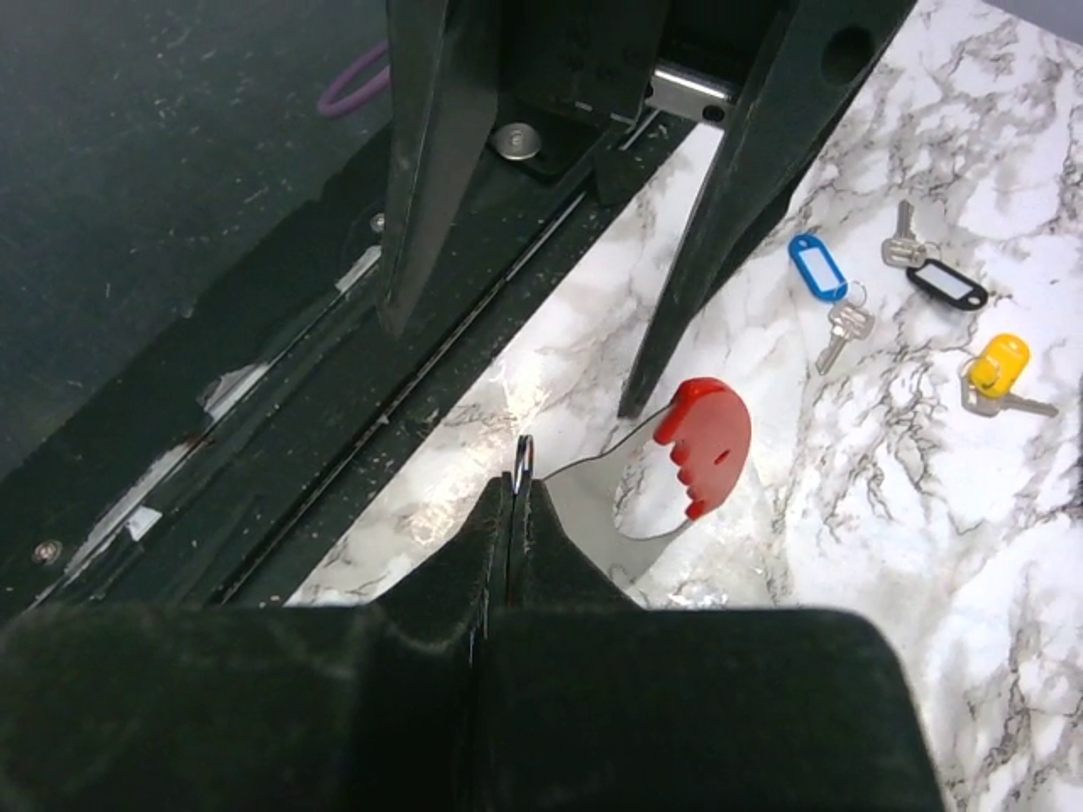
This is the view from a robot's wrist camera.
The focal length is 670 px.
Moving the yellow-tagged key at (1002, 362) only sideways to close the gap with the blue-tagged key at (814, 261), does it go left or right?
A) right
B) left
B) left
Would taping a card over the right half of the image leave the blue-tagged key at (814, 261) mostly uncovered?
A) yes
B) no
B) no
To slide the black-tagged key at (934, 278) to the nearest side edge of the photo, which way should it move, right or left?
A) left
B) right
B) right
To move the yellow-tagged key at (1002, 362) closer to the middle of the picture, which way would it have to go, left or right?
A) right
B) left
B) left
